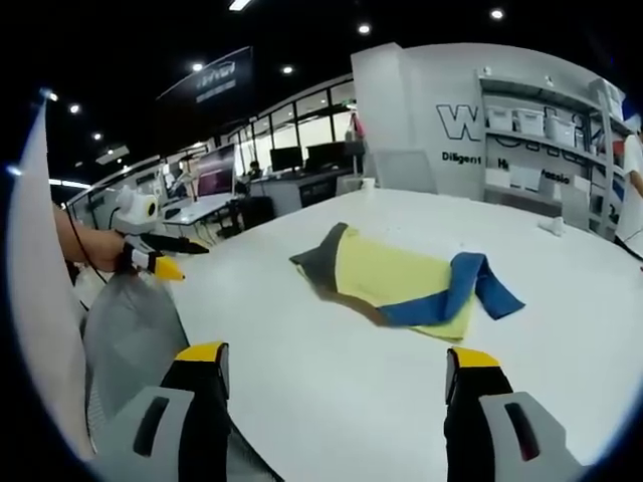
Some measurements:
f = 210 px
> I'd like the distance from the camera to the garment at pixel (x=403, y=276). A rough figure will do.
16 inches
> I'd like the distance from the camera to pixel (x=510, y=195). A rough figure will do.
62 inches
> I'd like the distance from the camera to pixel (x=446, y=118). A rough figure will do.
78 inches
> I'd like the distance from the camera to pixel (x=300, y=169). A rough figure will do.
117 inches
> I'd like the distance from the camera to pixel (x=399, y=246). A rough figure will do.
21 inches
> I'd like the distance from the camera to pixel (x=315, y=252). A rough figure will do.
21 inches
